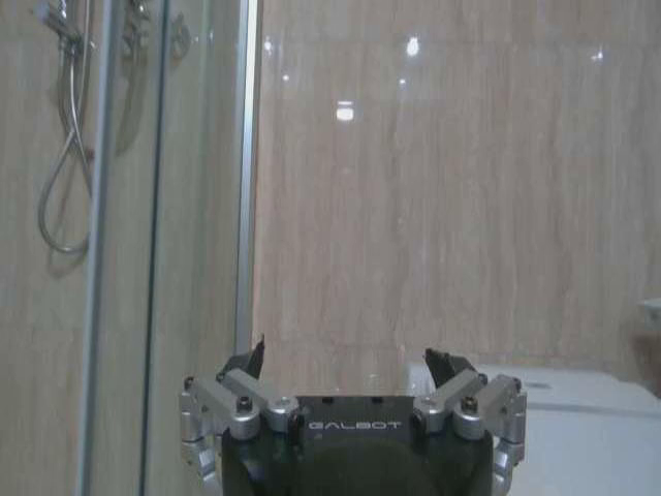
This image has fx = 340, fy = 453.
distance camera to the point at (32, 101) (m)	0.90
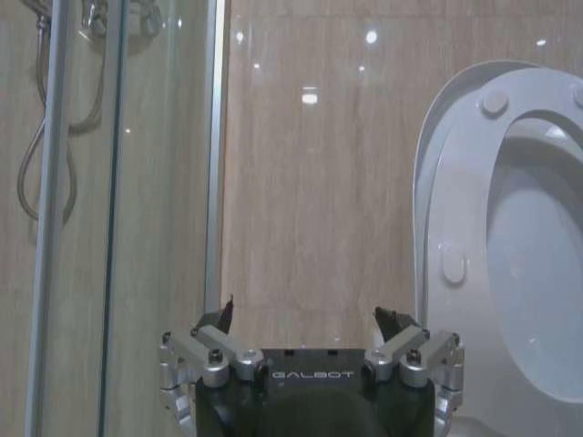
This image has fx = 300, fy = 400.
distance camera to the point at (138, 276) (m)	0.46
